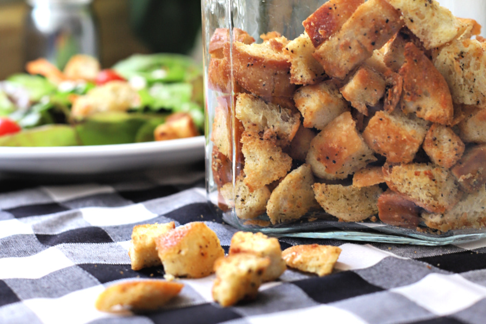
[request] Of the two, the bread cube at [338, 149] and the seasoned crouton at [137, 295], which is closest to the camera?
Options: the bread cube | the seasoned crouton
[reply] the seasoned crouton
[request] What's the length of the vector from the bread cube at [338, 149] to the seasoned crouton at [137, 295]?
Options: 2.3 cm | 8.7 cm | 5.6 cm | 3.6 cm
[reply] 8.7 cm
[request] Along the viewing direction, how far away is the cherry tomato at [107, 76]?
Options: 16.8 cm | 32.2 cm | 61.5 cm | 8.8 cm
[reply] 61.5 cm
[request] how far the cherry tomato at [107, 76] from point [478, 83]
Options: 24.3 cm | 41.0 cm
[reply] 41.0 cm
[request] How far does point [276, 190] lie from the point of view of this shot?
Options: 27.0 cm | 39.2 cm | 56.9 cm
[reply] 27.0 cm
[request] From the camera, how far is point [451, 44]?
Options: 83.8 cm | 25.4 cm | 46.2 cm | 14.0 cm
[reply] 25.4 cm
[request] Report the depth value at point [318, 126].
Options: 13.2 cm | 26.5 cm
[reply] 26.5 cm
